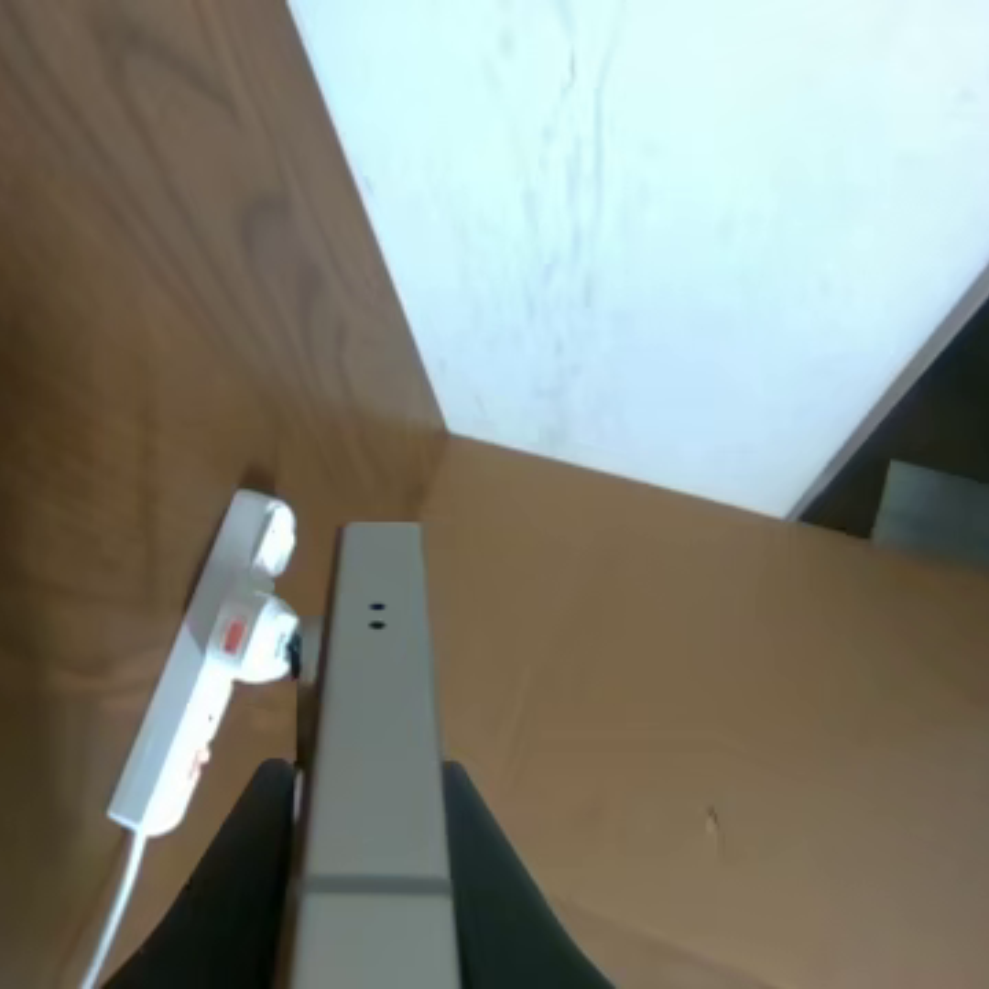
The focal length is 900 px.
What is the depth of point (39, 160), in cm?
31.8
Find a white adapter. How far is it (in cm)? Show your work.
Location: (237, 630)
Edge pixels: (160, 834), (288, 509)
Size in the image = sqrt((288 - 160)^2 + (834 - 509)^2) = 349 px
True size: about 20.8 cm
Distance = focal length * true size / size in the image = 900 * 20.8 / 349 = 53.6 cm
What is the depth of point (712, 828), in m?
0.799
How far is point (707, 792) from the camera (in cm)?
80.9
